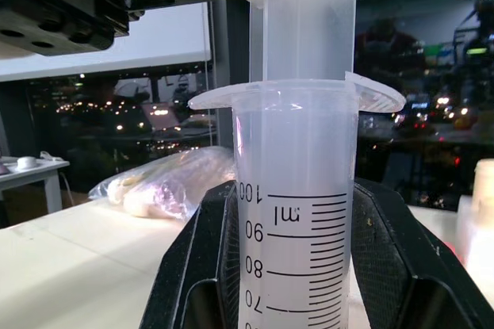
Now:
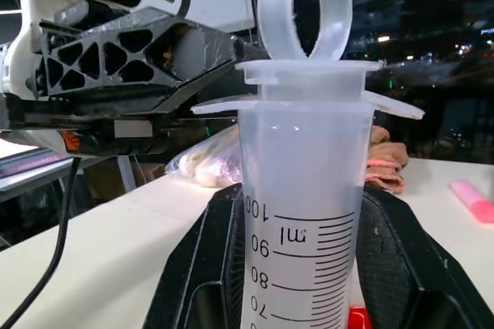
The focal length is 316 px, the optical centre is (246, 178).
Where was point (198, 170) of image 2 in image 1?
[128, 197]
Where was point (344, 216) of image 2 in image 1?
moved
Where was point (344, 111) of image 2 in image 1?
moved
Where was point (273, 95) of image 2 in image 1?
moved
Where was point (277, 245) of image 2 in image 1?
moved
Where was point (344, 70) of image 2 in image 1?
moved
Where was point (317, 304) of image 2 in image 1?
moved
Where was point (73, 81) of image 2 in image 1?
out of view
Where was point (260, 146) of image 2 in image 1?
moved
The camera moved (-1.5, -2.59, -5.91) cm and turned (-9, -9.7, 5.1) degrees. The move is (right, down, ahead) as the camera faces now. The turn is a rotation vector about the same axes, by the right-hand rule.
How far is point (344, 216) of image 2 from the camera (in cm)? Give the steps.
Match in image 1: it moved, so can't triangulate
Depth by eye ≈ 7.8 cm
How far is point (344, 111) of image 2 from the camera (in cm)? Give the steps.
Match in image 1: it moved, so can't triangulate
Depth by eye ≈ 7.0 cm
